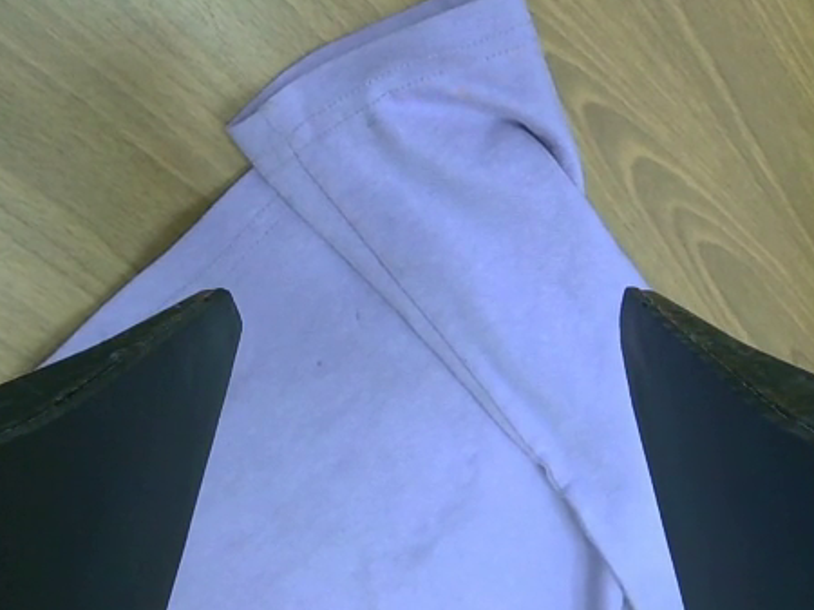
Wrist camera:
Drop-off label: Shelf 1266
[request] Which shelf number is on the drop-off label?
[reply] Shelf 1266
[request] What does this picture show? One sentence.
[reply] A light purple-blue garment lies partly folded on a wood-grain surface, with two dark gripper fingers at the sides of the view.
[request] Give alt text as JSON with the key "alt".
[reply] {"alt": "Pale lavender fabric garment with stitched hems on a wooden surface, seen between two dark gripper fingers"}
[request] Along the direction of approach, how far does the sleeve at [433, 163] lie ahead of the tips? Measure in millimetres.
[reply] 102 mm
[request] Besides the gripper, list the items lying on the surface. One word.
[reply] Garment
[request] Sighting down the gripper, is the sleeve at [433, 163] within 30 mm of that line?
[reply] no
